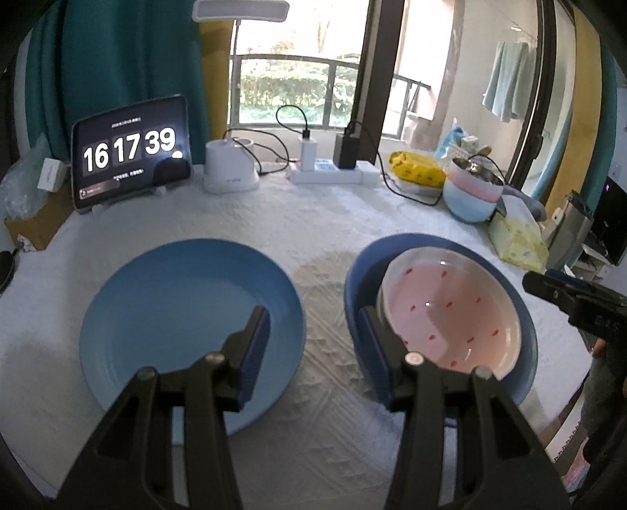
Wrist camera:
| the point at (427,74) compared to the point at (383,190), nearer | the point at (383,190) |
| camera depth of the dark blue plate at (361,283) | 16.5 cm |
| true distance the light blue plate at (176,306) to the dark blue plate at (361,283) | 16.8 cm |
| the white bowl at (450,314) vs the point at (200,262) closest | the white bowl at (450,314) |
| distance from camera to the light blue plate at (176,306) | 19.8 cm |
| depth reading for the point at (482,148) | 44.2 cm |
